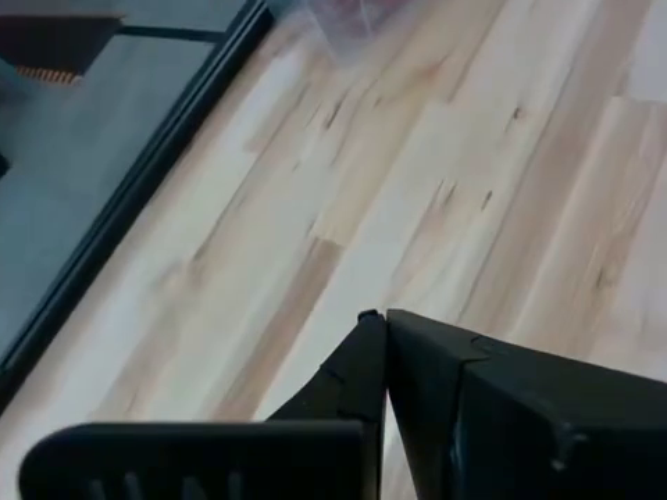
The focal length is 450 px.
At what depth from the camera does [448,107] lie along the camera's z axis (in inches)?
14.55

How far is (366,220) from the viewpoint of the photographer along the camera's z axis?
35.0 centimetres

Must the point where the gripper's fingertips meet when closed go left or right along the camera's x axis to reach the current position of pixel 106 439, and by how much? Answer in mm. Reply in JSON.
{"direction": "left", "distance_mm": 30}

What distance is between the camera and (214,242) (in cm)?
39.8

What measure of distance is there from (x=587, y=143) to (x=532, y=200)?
57 millimetres

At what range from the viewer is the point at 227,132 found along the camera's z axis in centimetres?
45.7

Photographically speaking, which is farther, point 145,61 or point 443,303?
point 145,61

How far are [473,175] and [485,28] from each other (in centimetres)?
15.5

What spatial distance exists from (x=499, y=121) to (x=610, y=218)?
0.112 m

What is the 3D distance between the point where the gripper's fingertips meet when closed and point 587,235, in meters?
0.233

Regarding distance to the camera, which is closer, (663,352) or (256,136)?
(663,352)

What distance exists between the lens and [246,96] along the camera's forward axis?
470mm

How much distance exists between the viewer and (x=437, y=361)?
0.249 feet

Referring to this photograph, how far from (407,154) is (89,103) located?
90.97 inches

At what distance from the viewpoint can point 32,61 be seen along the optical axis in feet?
8.596

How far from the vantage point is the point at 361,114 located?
0.401m

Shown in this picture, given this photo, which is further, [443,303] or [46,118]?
[46,118]

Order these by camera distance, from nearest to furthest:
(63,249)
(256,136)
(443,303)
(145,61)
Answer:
1. (443,303)
2. (256,136)
3. (63,249)
4. (145,61)

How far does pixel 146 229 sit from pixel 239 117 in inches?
5.72

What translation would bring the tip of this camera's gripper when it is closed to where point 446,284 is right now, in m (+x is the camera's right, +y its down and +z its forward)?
(0.065, 0.003, 0.195)

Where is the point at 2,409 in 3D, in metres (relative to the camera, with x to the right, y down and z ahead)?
(-0.297, 0.143, 0.403)

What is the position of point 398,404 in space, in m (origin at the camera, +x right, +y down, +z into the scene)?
(0.012, 0.030, 0.085)

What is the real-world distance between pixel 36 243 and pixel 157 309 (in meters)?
1.795

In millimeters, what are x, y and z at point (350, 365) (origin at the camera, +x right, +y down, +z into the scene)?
(3, 20, 76)

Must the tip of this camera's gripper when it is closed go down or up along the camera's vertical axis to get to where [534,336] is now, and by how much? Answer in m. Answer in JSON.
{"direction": "down", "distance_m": 0.033}

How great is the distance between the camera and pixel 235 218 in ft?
1.314

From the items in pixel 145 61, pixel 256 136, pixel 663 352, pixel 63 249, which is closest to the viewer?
pixel 663 352
